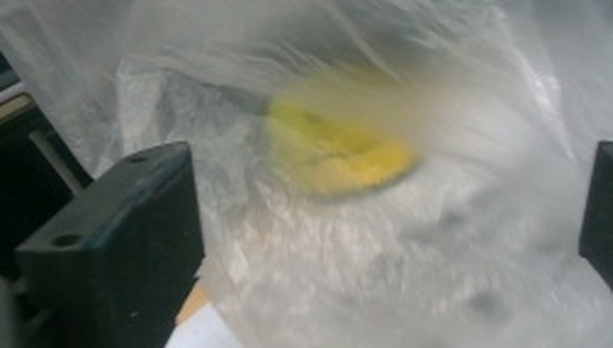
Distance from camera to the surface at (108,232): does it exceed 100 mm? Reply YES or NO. NO
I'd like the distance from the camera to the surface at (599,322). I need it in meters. 0.254 m
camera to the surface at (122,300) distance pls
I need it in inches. 3.0 in
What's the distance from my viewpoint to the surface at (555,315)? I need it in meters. 0.266 m
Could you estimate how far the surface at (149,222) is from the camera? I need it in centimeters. 8.7 cm
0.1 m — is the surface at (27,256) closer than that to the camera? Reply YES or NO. YES
